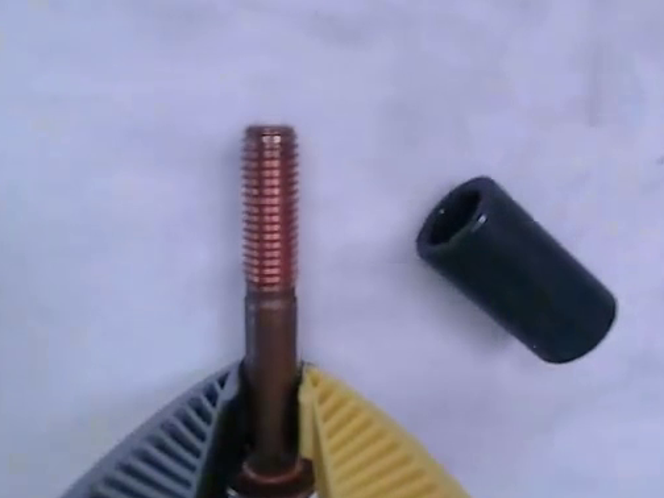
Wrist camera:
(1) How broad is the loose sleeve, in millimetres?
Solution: Looks like 19 mm.
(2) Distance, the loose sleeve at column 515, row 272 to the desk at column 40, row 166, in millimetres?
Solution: Around 90 mm, point to point.
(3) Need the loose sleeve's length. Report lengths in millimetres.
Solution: 41 mm or so.
